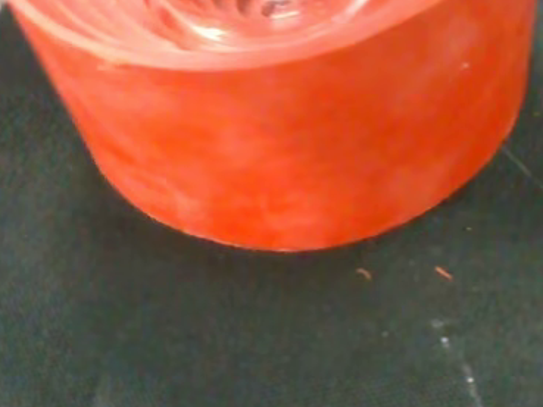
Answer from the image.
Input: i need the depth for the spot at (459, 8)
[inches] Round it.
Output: 5 inches
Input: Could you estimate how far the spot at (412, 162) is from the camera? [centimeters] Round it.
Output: 15 centimeters
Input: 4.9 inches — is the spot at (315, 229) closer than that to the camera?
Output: no
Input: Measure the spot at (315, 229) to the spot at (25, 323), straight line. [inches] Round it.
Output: 2 inches
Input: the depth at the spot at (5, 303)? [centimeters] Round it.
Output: 17 centimeters
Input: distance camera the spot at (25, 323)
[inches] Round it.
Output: 6 inches
